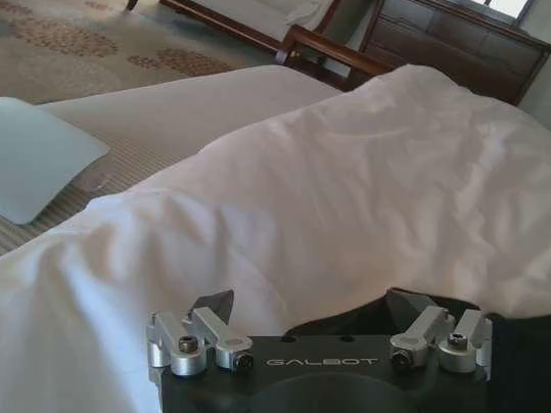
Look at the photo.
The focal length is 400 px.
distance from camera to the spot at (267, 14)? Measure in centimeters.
281.6cm
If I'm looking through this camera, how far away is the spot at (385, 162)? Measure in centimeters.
51.9cm
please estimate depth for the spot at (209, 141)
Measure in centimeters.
80.5cm
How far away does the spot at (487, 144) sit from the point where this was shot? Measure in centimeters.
79.6cm
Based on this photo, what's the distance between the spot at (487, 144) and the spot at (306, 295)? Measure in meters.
0.684m
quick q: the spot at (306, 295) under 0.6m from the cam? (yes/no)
yes
